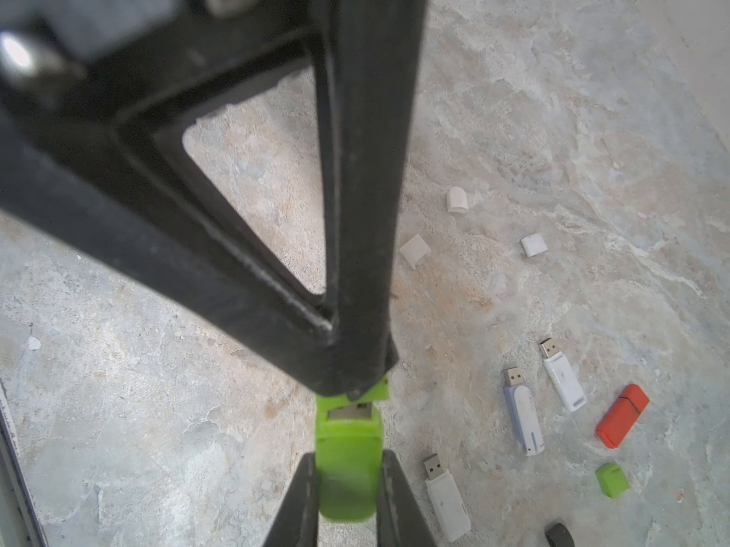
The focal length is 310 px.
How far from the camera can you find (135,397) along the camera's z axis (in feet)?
0.596

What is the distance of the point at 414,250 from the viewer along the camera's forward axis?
0.837 ft

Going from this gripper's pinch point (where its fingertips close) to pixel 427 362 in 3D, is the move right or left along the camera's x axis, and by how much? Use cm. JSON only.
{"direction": "right", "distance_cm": 5.2}

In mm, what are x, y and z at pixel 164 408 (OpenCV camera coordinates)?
(-128, 80, 184)

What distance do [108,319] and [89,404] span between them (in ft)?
0.161

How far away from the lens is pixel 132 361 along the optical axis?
18.6 centimetres

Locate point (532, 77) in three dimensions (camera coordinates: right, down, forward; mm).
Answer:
(176, -192, 346)

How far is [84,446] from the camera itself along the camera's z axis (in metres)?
0.168

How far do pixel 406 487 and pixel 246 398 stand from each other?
154 millimetres

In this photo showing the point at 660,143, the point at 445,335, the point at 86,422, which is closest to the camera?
the point at 86,422

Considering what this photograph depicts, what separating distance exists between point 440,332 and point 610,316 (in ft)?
0.559

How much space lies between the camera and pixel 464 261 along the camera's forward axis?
0.269 meters

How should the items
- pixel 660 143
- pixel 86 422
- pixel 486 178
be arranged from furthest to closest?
pixel 660 143
pixel 486 178
pixel 86 422

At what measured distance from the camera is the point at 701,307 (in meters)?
0.323

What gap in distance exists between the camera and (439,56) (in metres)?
0.323

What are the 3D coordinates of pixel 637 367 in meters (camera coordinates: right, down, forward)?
(0.241, 0.079, 0.286)

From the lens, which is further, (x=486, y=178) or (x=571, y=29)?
(x=571, y=29)

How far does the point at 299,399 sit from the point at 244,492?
0.200ft

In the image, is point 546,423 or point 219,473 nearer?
point 219,473

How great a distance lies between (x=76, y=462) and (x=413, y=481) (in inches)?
8.32

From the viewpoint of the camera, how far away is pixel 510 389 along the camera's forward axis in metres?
0.240

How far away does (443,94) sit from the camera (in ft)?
1.023

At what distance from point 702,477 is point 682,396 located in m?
0.062

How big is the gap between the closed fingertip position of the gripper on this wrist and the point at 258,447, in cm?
13.0

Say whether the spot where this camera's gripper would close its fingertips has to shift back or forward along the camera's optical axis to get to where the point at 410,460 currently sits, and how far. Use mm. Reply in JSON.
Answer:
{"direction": "forward", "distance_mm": 123}

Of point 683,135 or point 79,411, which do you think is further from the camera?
point 683,135

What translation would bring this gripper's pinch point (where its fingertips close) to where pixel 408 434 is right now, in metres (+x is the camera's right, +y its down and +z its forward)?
(0.036, 0.054, 0.127)
